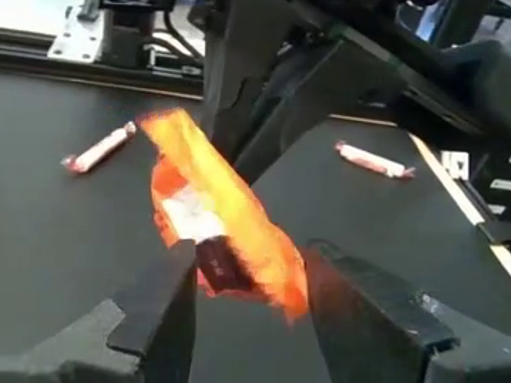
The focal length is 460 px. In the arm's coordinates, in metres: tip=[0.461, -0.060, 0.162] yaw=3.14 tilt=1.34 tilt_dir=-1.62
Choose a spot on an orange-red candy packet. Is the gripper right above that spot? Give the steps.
Orange-red candy packet: pixel (208, 210)
Where the gripper would land: (249, 267)
Error right in the image ~ -0.011 m
Error up in the image ~ 0.011 m
Image right, in the arm's axes = (cos(yaw), sin(yaw)) = (cos(3.14), sin(3.14)) = (-1.000, 0.002)
Image up, in the arm's axes = (-sin(yaw), cos(yaw)) = (-0.002, -1.000)
Move = error right * image right + error up * image up = -0.011 * (-1.000, 0.002) + 0.011 * (-0.002, -1.000) = (0.011, -0.011) m
Goal = tip + move = (0.461, -0.060) + (0.011, -0.011) = (0.472, -0.071) m
Distance to move = sqrt(0.011**2 + (-0.011)**2) = 0.016 m
Lined up (within 0.02 m)? 0.016 < 0.02, so yes
